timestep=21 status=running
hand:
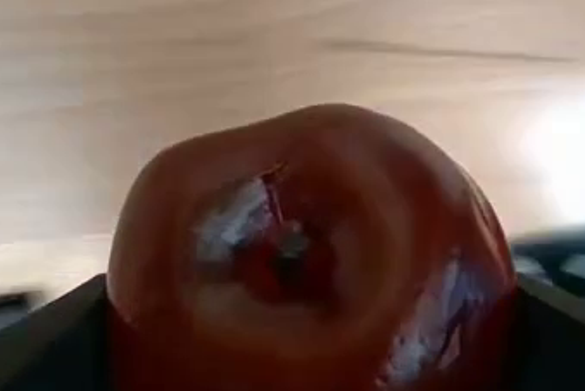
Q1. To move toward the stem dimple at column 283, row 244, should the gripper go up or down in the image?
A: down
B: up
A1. B

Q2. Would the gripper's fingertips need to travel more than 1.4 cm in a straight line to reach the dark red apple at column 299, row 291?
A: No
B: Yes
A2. B

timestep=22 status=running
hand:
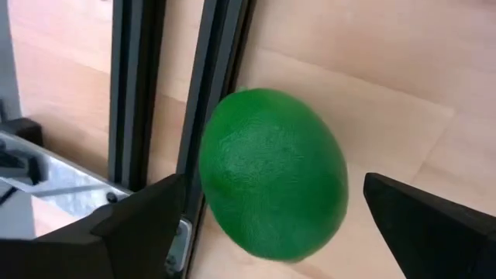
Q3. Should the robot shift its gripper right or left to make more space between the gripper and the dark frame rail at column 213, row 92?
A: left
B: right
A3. B

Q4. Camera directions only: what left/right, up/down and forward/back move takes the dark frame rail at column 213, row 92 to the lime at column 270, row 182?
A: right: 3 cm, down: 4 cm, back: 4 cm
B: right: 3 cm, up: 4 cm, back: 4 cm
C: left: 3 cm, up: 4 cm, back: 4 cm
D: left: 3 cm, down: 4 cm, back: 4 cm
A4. A

